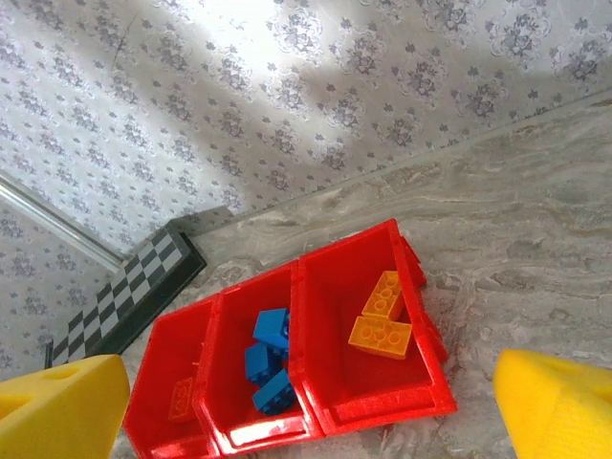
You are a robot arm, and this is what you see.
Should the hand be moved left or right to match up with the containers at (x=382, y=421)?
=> Should be right.
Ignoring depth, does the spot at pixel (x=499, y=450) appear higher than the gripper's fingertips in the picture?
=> No.
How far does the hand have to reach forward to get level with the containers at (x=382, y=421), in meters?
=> Still 0.146 meters.
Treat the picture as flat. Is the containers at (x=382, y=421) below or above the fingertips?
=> In the picture, the containers at (x=382, y=421) is below the fingertips.
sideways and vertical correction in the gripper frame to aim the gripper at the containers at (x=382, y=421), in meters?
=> It's 0.064 meters to the right and 0.210 meters down in the gripper's frame.
